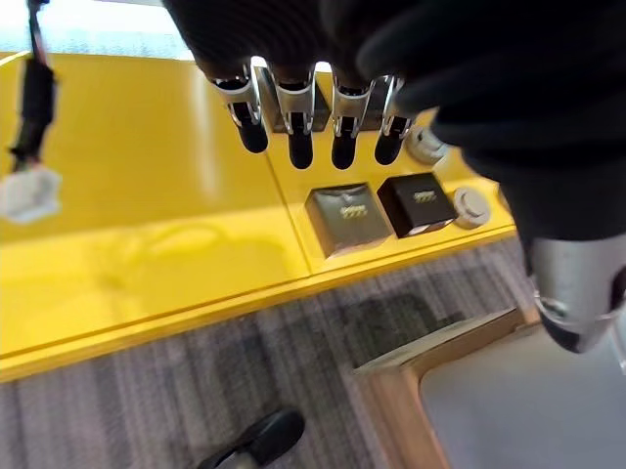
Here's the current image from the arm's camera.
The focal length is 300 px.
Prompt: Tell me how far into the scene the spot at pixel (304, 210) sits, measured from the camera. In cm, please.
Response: 47.4

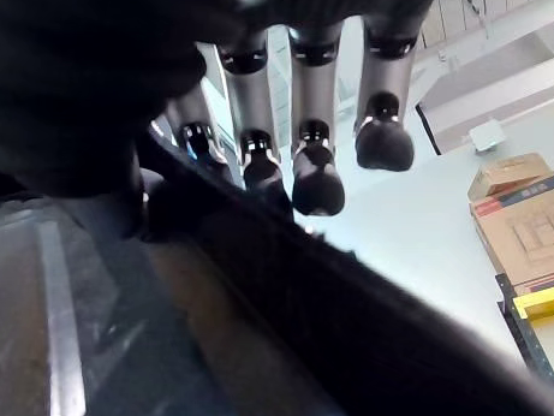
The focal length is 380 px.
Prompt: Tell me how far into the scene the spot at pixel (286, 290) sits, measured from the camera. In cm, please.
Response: 9.7

